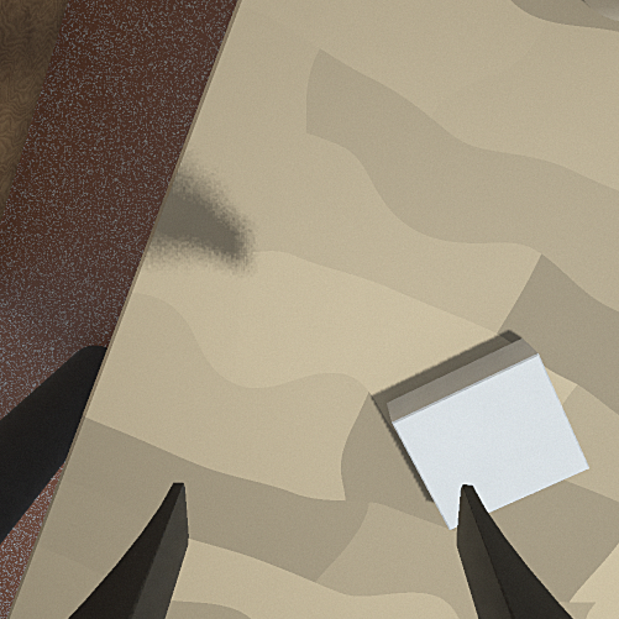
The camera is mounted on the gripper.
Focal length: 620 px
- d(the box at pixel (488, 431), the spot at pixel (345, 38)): 7.5 inches.
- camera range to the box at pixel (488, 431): 11.5 inches.
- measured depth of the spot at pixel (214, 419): 12.6 inches.
